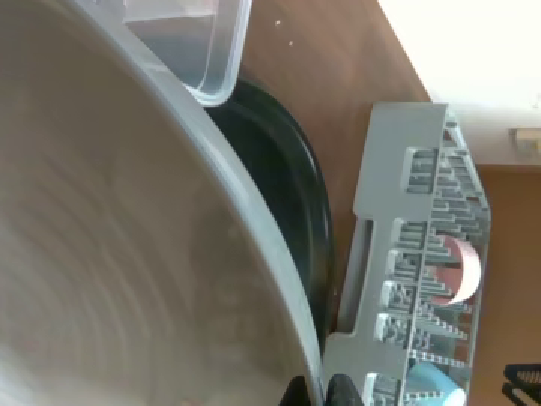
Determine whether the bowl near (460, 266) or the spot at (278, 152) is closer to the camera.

spot at (278, 152)

